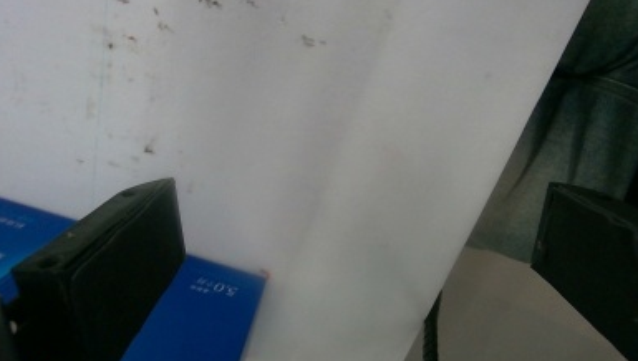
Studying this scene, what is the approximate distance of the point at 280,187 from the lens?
277 mm

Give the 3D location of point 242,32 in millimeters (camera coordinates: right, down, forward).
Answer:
(-51, -99, 240)

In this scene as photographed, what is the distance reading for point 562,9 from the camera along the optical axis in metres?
0.224

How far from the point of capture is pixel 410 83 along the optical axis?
245mm

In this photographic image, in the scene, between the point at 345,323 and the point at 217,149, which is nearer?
the point at 217,149

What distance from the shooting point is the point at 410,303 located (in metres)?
0.307

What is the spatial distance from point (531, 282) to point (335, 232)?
984 millimetres

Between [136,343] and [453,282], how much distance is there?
981mm

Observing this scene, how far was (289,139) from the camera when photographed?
0.865ft

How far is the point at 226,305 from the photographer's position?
263 millimetres

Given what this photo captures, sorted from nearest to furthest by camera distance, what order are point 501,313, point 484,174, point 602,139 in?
point 484,174 < point 602,139 < point 501,313

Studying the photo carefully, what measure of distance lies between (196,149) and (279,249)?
10.2cm

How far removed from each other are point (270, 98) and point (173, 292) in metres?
0.157

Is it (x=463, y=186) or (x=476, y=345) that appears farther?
(x=476, y=345)

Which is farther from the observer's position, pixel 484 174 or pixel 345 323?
pixel 345 323

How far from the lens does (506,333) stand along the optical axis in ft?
3.581

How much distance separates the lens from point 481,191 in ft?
0.882

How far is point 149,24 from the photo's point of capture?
0.792 ft

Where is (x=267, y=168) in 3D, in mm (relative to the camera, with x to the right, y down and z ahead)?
(-39, -9, 272)

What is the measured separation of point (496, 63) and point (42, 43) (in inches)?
12.28

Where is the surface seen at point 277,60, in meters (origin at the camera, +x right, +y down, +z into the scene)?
(-0.028, -0.082, 0.245)

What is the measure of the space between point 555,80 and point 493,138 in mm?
218

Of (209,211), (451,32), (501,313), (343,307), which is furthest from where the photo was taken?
(501,313)
